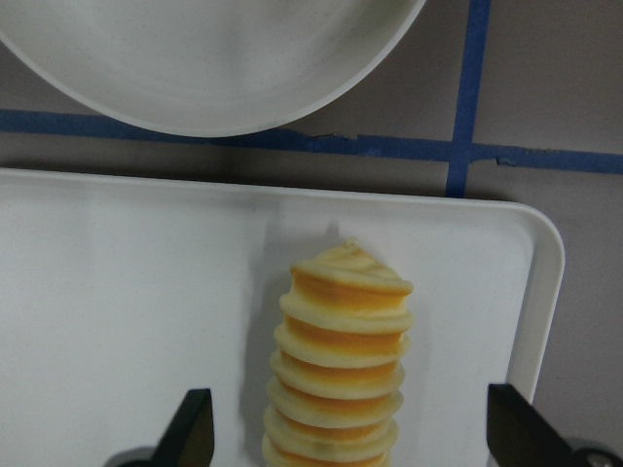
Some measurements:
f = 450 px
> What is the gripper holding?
The gripper doesn't appear to be holding anything.
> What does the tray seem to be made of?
Smooth white plastic
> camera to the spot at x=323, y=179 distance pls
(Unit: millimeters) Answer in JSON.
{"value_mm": 219}
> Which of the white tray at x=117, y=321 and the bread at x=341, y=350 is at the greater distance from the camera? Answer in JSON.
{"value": "white tray"}
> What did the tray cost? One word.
Unknown
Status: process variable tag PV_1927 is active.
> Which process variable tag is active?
The active process variable tag is PV_1927.
